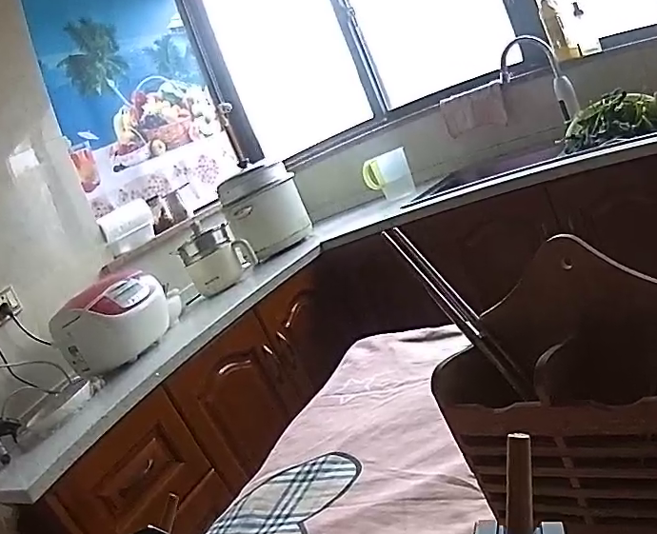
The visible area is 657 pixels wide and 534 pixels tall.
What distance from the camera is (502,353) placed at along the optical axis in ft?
1.159

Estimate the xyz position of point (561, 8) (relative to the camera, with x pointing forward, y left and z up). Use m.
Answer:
(1.746, -0.703, 0.911)

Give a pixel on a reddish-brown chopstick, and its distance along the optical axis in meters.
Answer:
(521, 496), 0.109 meters

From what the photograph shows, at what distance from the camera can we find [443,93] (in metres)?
2.209

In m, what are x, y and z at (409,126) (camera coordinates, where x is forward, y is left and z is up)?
(2.120, -0.275, 0.522)

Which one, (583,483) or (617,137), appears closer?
(583,483)

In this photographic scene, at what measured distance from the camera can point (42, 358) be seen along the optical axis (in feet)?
5.074

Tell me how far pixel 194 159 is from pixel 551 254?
2.310m

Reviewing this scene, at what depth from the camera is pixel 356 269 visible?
1771 millimetres

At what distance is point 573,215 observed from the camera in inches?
54.11

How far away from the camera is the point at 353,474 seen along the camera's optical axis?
532 mm

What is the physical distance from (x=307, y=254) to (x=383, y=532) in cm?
134.3

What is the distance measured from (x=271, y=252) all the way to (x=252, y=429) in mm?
675

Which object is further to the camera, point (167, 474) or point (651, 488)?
point (167, 474)

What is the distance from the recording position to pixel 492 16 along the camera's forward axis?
2018 millimetres

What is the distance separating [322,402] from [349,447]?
6.03 inches

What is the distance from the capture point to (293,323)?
5.391 ft

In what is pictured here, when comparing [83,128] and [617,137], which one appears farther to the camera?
[83,128]
